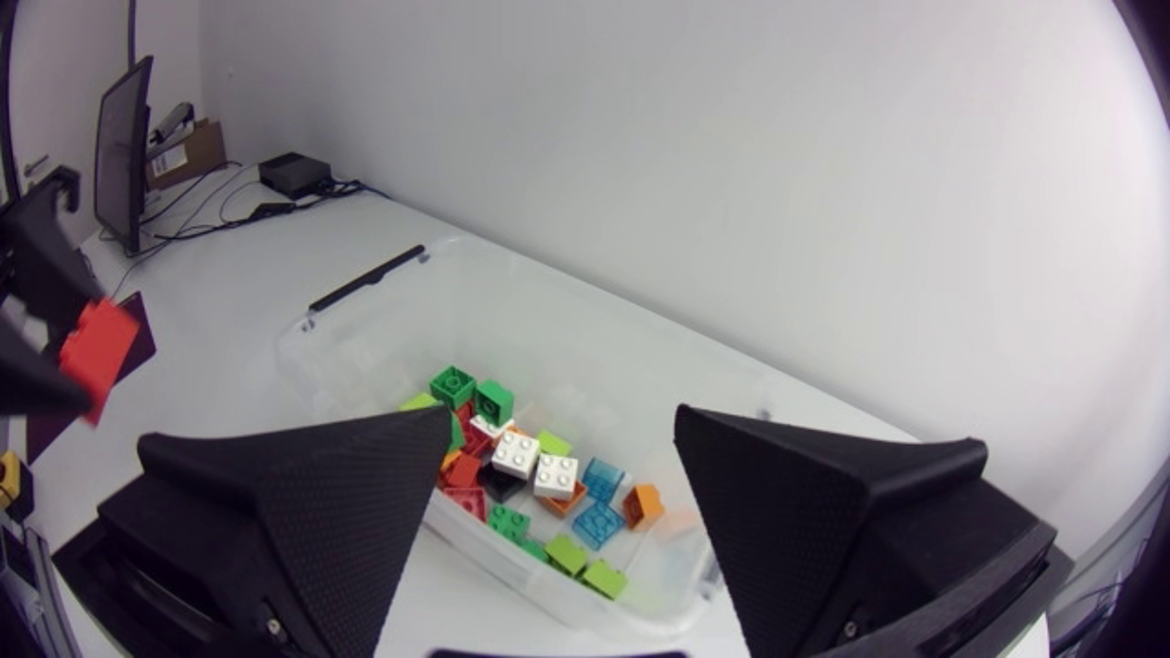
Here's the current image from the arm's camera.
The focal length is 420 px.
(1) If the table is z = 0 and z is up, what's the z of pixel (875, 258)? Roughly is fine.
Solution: It's 193 millimetres up.
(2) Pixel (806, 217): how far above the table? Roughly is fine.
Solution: It's 203 millimetres up.
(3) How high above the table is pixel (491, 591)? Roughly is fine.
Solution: Its height is 0 millimetres.
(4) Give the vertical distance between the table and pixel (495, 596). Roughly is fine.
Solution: Its height is 0 millimetres.
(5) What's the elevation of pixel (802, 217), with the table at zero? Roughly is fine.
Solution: It's 200 millimetres up.
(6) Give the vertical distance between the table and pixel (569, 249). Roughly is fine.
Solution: Its height is 31 millimetres.
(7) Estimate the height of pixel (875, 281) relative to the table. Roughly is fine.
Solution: It's 166 millimetres up.
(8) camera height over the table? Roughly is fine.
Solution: The camera is at 342 millimetres.
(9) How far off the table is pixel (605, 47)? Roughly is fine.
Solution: Its height is 337 millimetres.
